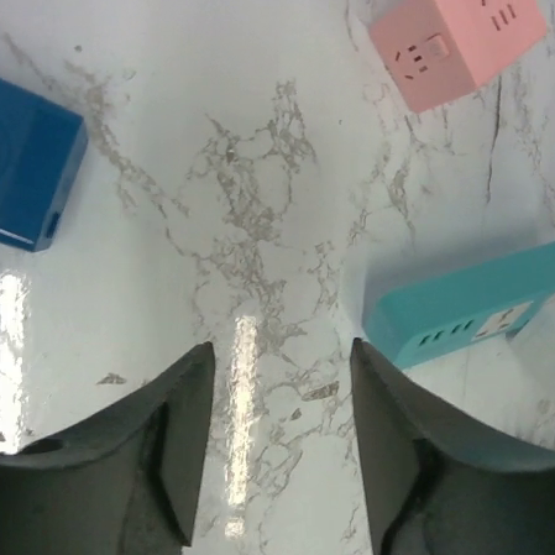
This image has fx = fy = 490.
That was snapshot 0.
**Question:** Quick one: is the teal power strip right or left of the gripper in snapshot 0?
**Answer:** right

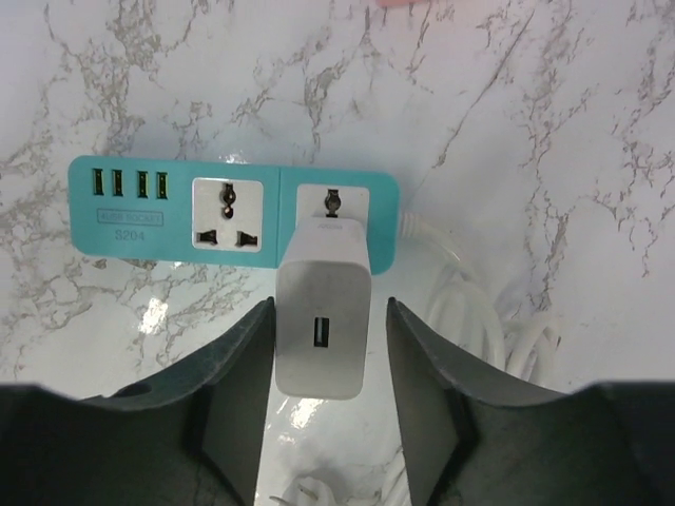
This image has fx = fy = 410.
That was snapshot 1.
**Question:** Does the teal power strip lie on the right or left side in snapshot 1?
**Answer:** left

